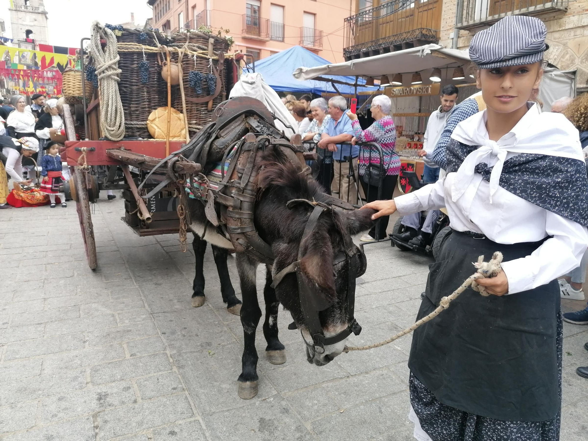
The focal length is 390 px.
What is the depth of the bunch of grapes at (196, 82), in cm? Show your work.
Edge pixels: (198, 71), (196, 93)
Actual span ~ 23.5 cm
Span in pixels = sqrt((198 - 196)**2 + (93 - 71)**2) = 22 px
Distance = focal length * actual span / span in pixels = 390 * 23.5 / 22 = 416.6 cm
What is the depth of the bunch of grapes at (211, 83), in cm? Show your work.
Edge pixels: (207, 73), (213, 94)
Actual span ~ 23.2 cm
Span in pixels = sqrt((213 - 207)**2 + (94 - 73)**2) = 22 px
Distance = focal length * actual span / span in pixels = 390 * 23.2 / 22 = 411.3 cm
